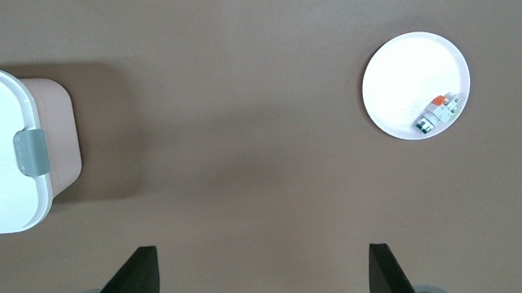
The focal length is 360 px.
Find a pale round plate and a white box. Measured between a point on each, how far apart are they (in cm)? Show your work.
Pale round plate: at (401, 78), depth ~ 62.1 cm
White box: at (6, 167), depth ~ 49.2 cm
Gap across the image ~ 60.3 cm
Depth gap = 62.1 - 49.2 = 12.9 cm
Total distance = sqrt(gap across the image**2 + depth gap**2) = sqrt(60.3**2 + 12.9**2) = 61.7 cm
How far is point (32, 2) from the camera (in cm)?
59.9
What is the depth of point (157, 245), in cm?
68.6
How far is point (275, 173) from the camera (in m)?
0.658
